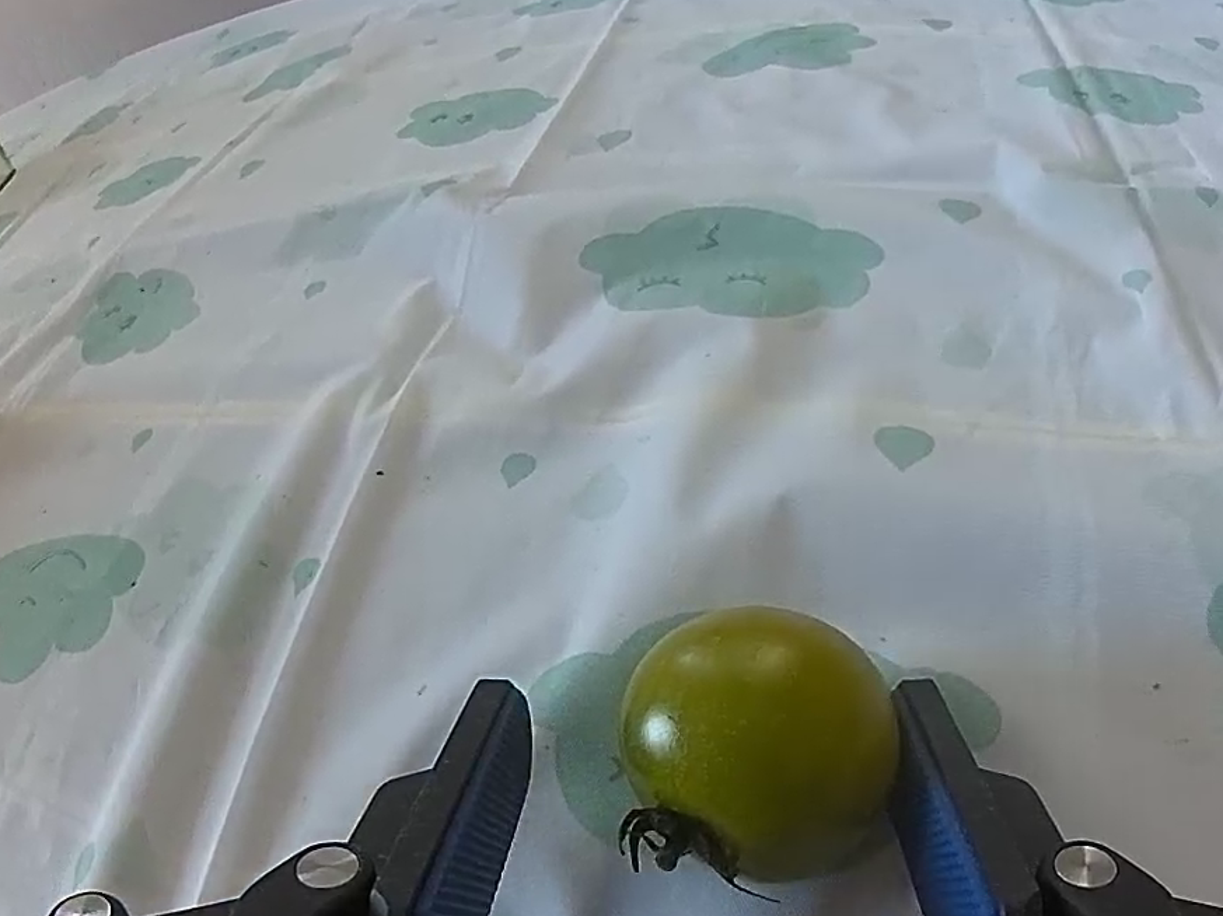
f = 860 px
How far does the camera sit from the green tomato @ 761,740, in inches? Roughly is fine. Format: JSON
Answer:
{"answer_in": 4}
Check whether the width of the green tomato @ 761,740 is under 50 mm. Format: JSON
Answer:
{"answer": true}
